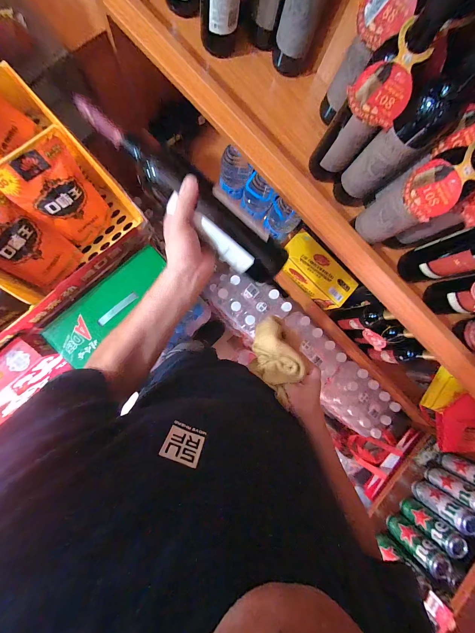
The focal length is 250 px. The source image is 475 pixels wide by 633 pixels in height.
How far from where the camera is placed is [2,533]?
142 millimetres

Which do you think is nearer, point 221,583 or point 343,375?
point 221,583

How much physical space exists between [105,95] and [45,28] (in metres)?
0.143

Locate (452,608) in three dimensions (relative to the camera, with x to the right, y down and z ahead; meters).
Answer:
(0.471, 0.639, 0.546)

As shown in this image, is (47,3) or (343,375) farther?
(343,375)

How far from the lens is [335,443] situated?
1.095 meters

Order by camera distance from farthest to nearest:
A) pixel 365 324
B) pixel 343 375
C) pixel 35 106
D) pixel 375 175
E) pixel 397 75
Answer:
1. pixel 343 375
2. pixel 365 324
3. pixel 35 106
4. pixel 375 175
5. pixel 397 75

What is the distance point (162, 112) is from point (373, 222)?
28.73 inches

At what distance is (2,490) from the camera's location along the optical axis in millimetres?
151

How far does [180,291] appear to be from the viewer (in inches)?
13.49

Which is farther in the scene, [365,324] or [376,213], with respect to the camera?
[365,324]

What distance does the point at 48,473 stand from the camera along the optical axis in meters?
0.172

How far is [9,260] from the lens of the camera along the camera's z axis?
0.530 metres

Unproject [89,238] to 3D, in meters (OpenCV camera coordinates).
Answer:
(-0.374, -0.197, 0.632)

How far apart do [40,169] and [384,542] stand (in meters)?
1.343

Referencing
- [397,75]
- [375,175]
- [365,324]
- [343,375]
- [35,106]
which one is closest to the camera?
[397,75]

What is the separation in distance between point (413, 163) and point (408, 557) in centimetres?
101.3

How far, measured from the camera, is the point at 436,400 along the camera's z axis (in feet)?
2.302

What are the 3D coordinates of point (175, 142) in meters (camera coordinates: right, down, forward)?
(-0.203, -0.570, 0.818)

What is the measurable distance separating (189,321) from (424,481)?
0.951 meters

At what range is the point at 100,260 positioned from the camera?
23.41 inches

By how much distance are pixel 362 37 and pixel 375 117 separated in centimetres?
14.1

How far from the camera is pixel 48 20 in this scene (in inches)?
20.59
